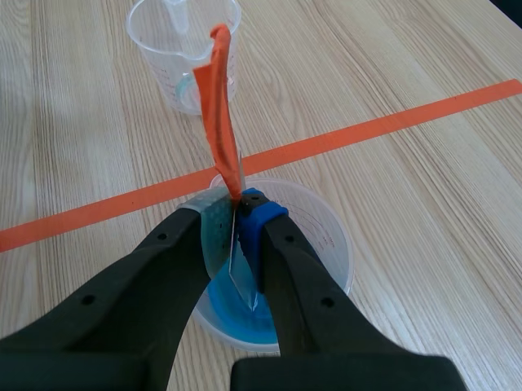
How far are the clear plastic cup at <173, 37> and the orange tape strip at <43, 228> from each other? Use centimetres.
22.5 cm
